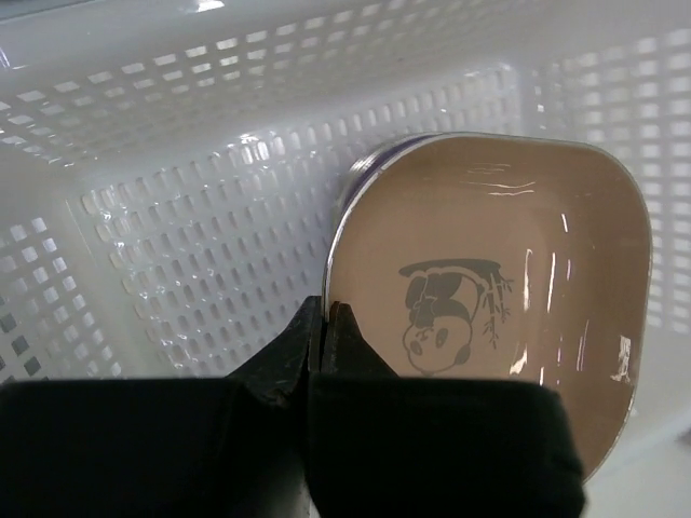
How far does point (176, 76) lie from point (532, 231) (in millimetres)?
170

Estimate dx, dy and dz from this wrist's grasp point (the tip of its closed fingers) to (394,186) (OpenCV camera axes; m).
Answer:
(0.027, -0.049, 0.031)

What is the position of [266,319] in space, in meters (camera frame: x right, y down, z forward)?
(-0.048, 0.035, 0.258)

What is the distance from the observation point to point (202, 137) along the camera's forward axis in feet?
0.718

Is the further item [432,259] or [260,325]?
[260,325]

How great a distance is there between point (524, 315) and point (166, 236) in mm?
194

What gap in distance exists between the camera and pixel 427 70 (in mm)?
241

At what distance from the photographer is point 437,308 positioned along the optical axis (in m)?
0.201

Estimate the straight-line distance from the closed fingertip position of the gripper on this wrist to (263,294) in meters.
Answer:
0.112

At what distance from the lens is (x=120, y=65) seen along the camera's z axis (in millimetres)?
129

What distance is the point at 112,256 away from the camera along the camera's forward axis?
22.5 cm

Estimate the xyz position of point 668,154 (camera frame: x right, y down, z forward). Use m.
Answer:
(0.163, -0.055, 0.212)

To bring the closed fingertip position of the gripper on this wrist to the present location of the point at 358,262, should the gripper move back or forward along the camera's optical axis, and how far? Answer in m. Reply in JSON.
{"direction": "forward", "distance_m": 0.033}

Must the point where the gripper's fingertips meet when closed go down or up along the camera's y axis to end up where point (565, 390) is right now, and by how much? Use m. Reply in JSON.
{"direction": "down", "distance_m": 0.047}

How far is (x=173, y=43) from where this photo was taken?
0.419 ft

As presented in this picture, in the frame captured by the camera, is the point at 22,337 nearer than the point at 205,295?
Yes

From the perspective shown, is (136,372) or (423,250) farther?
(136,372)

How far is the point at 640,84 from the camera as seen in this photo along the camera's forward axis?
0.209 m

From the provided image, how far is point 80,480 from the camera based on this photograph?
29mm

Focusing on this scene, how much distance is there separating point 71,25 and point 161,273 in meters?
0.142

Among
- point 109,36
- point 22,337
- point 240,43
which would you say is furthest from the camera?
point 22,337

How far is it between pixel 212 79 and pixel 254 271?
11.4cm

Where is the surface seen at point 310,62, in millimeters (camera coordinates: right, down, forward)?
(-15, -85, 179)

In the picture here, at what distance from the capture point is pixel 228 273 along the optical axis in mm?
245

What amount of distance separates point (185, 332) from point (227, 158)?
103 millimetres

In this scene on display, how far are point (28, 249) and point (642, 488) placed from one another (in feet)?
1.780

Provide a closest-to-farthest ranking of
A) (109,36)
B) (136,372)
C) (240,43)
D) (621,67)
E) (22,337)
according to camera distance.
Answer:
1. (109,36)
2. (240,43)
3. (22,337)
4. (621,67)
5. (136,372)
